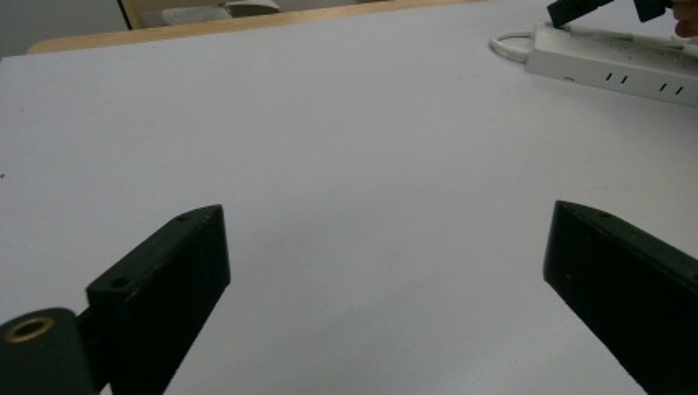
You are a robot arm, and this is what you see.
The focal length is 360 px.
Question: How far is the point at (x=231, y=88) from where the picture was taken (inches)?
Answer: 11.8 inches

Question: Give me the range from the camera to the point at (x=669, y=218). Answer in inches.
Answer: 8.5 inches

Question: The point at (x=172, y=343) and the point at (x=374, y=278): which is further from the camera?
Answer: the point at (x=374, y=278)

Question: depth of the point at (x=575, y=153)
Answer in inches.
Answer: 10.2 inches

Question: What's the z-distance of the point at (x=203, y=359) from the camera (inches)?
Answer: 5.8 inches

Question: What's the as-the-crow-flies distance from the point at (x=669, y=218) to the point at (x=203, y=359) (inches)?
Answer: 10.6 inches

